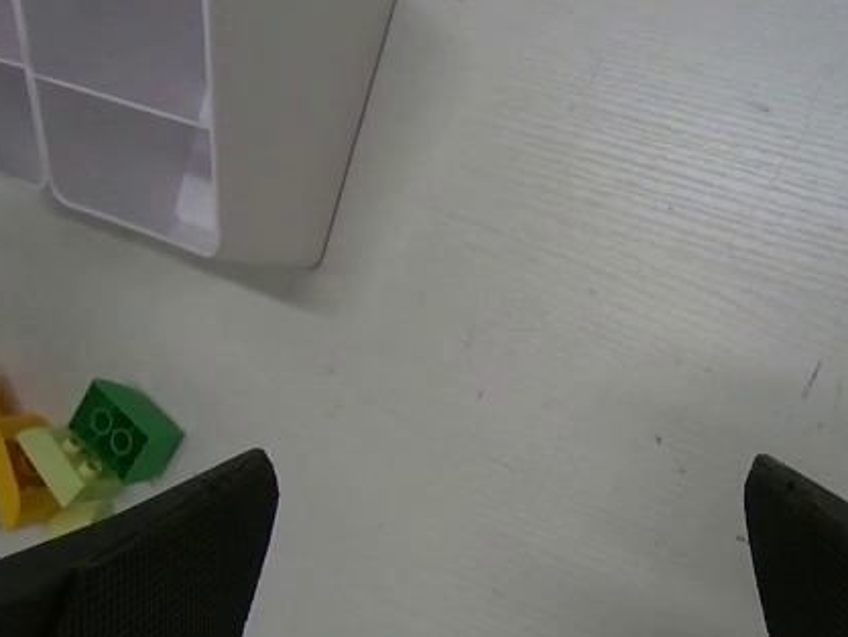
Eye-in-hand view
How far is the small green square brick at (123,428) beyond where the jaws currently end, along the gripper axis in m? Leave out the unit. 0.152
How far does the arm still need to advance before the fingertips are even with the lime rounded brick at (78,479) in m? Leave out the unit. 0.130
Operator check: the small green square brick at (123,428) left or right of TCP? left
